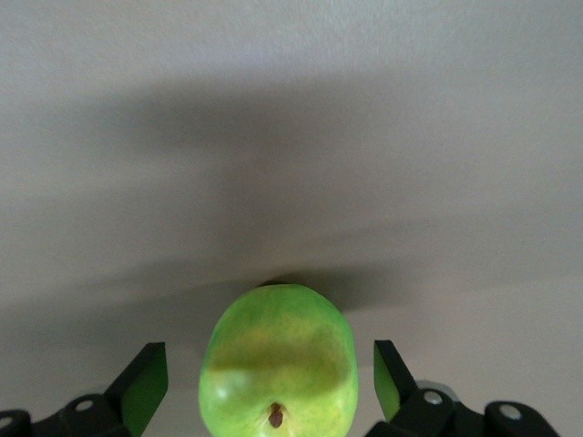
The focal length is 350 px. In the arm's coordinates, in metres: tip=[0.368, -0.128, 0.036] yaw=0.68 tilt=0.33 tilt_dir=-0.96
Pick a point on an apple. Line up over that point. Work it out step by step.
Apple: at (278, 365)
Going straight down, the gripper lands at: (270, 348)
Offset right in the image ≈ 0.004 m
Offset up in the image ≈ 0.003 m
Image right, in the arm's axes = (cos(yaw), sin(yaw)) = (cos(0.68), sin(0.68)) = (0.778, 0.629)
Image up, in the arm's axes = (-sin(yaw), cos(yaw)) = (-0.629, 0.778)
Move = offset right × image right + offset up × image up = 0.004 × (0.778, 0.629) + 0.003 × (-0.629, 0.778) = (0.001, 0.005) m
New position = tip + move = (0.368, -0.128) + (0.001, 0.005) = (0.369, -0.123) m
Distance to move = √(0.001² + 0.005²) = 0.005 m
Already lined up (within 0.02 m)? 0.005 < 0.02, so yes
